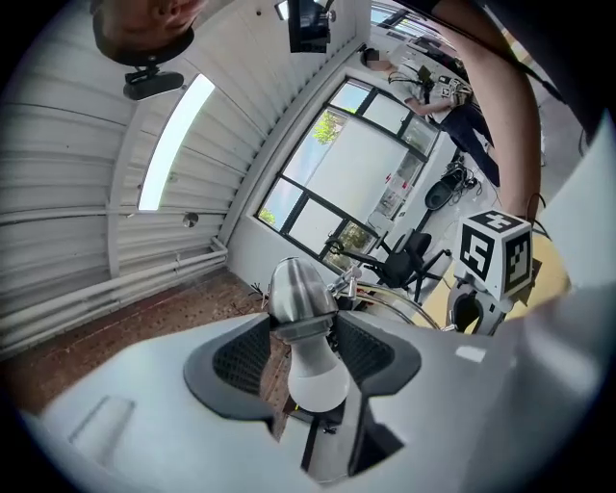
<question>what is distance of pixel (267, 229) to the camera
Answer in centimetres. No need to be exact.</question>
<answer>Maybe 255 centimetres.</answer>
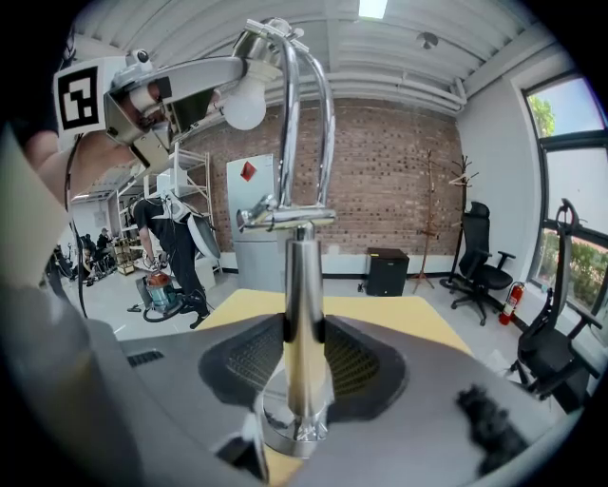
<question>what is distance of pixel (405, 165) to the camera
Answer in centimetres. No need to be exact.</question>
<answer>Maybe 155 centimetres.</answer>
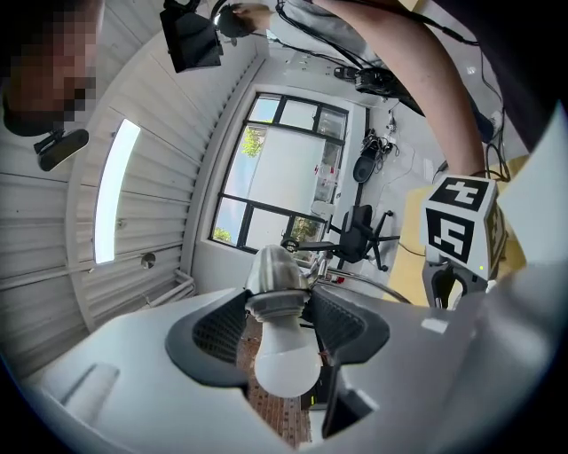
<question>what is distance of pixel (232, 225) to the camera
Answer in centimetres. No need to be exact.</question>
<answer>Maybe 262 centimetres.</answer>
